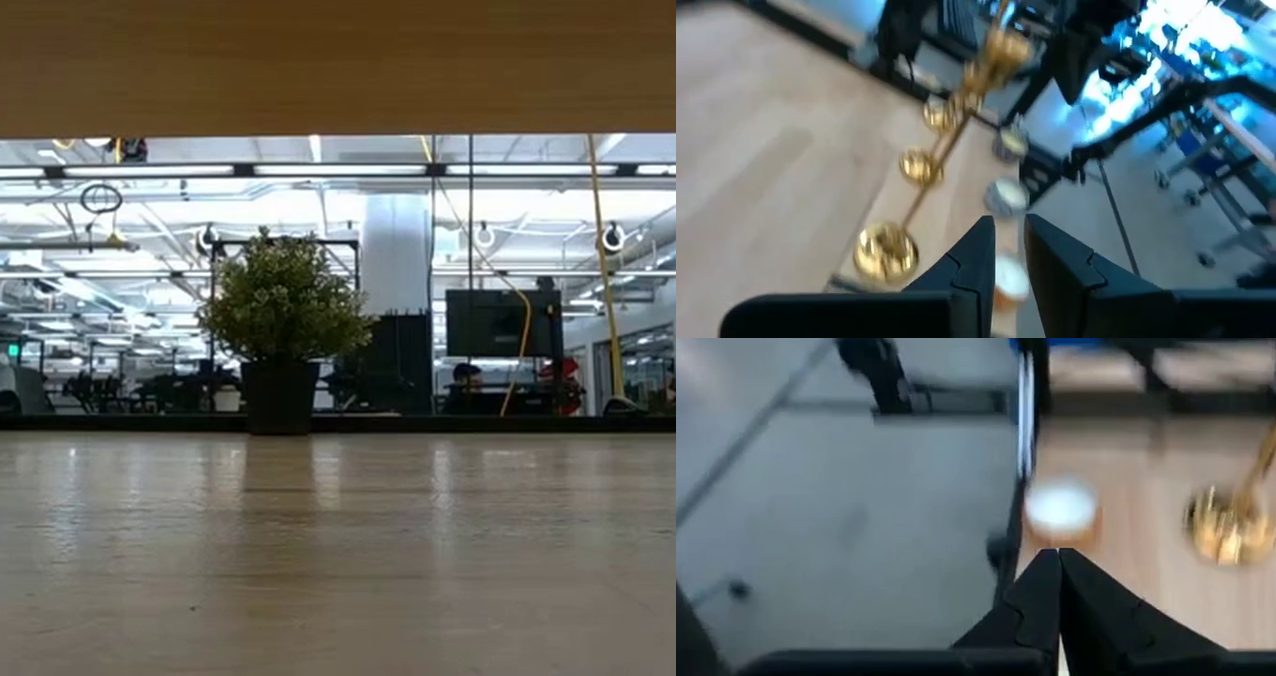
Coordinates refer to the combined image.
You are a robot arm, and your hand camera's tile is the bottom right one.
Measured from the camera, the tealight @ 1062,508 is 0.298 meters away.
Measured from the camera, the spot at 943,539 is 1.463 meters away.
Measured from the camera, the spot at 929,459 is 1.737 meters away.
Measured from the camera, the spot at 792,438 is 1.988 meters away.
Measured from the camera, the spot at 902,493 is 1.640 meters away.
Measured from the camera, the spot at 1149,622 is 0.064 meters away.
